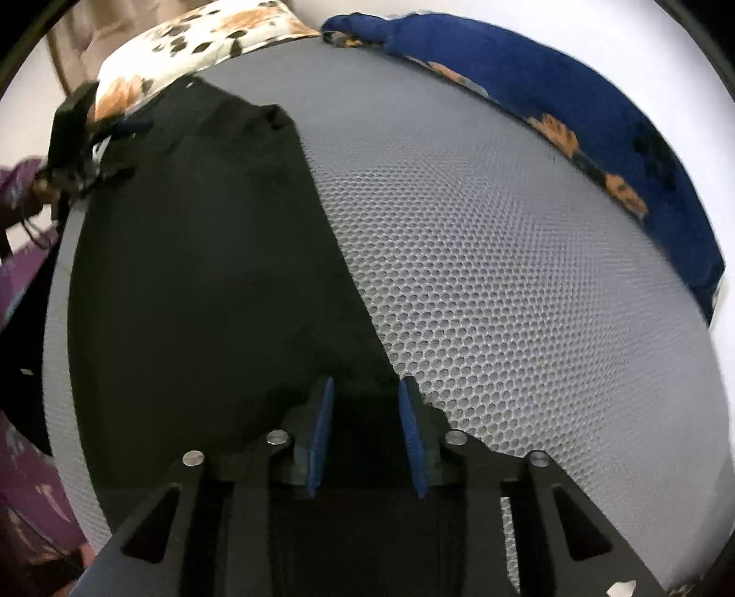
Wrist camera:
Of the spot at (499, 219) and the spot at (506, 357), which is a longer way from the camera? The more distant is the spot at (499, 219).
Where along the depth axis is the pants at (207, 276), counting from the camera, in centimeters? About 14.3 cm.
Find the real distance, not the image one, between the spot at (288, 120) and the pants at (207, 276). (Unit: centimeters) It's about 16.3 cm.
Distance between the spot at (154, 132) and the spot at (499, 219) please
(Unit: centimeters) Roughly 38.6 cm in a straight line.
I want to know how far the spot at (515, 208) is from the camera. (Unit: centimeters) Around 17.8 cm.
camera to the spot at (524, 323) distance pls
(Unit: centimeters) Approximately 14.0 cm.
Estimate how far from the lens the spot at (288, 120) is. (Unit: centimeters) Depth: 20.3 cm.
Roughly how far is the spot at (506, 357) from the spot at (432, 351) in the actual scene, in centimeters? 4.1 cm
